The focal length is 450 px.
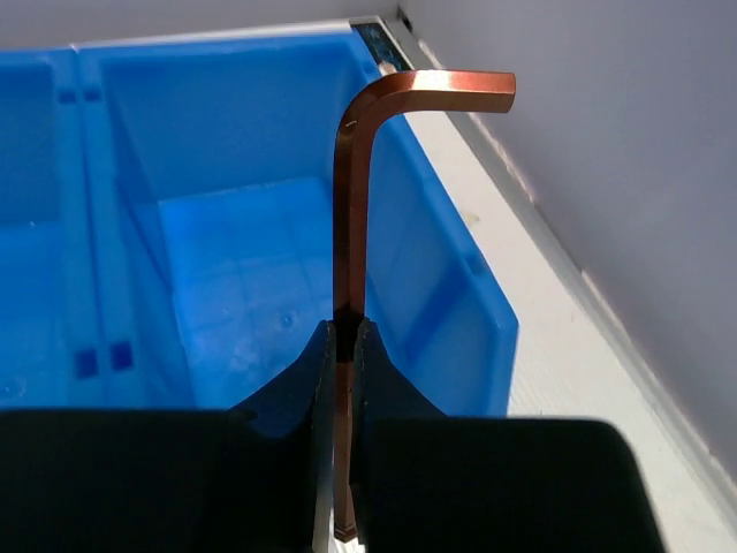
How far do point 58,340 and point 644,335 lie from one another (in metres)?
0.401

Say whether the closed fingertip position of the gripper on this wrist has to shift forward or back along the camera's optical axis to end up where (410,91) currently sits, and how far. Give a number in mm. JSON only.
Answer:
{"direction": "back", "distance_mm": 39}

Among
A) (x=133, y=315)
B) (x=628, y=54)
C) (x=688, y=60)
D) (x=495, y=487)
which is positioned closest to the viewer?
(x=495, y=487)

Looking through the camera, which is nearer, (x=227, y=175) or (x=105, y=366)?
(x=105, y=366)

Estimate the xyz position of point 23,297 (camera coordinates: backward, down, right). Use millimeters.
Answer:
(-270, 9, -209)

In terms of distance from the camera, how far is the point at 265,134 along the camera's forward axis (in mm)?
300

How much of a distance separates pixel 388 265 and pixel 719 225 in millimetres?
207

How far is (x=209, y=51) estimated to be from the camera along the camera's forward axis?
0.795 ft

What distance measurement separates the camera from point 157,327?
8.05 inches

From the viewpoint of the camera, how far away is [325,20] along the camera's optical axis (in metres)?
0.486

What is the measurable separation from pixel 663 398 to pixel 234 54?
0.360 metres

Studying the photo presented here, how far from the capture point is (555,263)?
362 millimetres

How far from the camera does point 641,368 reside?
0.329 metres

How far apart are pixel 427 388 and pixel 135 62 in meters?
0.236

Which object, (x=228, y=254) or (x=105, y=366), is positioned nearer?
(x=105, y=366)

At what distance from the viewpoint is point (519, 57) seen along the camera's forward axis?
0.383 m

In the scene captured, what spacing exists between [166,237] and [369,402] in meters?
0.265

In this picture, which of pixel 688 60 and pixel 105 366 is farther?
pixel 688 60

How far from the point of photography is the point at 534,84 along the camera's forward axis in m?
0.377

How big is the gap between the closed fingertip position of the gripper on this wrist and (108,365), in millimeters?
83

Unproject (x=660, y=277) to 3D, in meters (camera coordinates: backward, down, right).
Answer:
(-0.321, -0.005, 0.210)

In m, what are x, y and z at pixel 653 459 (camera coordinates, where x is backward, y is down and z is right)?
(-0.290, 0.114, 0.185)

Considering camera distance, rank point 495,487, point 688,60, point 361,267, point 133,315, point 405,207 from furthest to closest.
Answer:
point 688,60 > point 405,207 > point 133,315 > point 361,267 > point 495,487

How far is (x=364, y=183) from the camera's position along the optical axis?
0.122 m

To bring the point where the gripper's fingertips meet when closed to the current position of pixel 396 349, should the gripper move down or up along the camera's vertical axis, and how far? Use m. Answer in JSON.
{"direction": "down", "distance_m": 0.025}

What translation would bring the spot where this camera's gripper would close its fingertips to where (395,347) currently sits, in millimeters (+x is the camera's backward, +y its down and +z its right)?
(-138, 24, 23)

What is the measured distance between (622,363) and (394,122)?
240 millimetres
